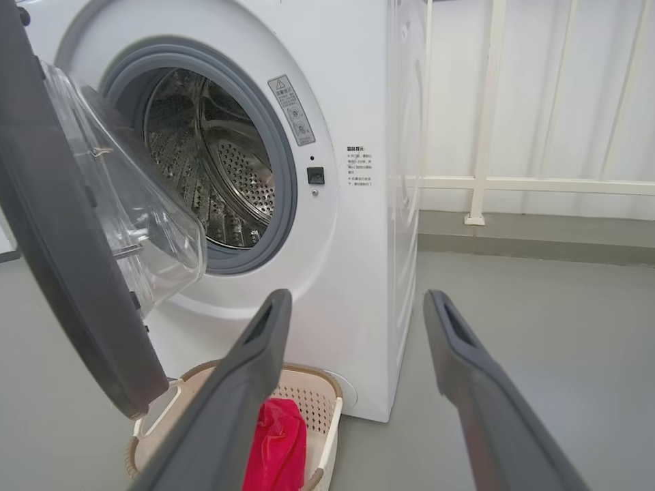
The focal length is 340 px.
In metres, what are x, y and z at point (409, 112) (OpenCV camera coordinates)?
(0.115, -0.188, 0.466)

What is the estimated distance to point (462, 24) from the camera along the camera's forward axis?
3.113 ft

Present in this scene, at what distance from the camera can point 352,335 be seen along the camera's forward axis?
0.491 m

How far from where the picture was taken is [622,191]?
95.7 cm

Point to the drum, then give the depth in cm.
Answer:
(217,170), 77.8 cm

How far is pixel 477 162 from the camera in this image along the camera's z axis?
1.033 m

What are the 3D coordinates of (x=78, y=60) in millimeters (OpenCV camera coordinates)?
(-338, -251, 454)

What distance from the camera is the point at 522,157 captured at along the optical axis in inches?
42.00

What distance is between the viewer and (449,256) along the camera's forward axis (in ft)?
3.564

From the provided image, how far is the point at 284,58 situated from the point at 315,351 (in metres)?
0.408

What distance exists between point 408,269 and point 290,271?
0.250m

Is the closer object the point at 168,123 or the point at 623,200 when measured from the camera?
the point at 168,123

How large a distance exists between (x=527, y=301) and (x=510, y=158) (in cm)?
50.8

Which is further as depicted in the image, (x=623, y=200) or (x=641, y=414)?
(x=623, y=200)

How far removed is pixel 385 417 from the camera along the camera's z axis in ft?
1.800

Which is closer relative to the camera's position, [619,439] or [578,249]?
[619,439]

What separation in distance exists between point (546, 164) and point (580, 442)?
0.851 m

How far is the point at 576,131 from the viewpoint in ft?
3.250
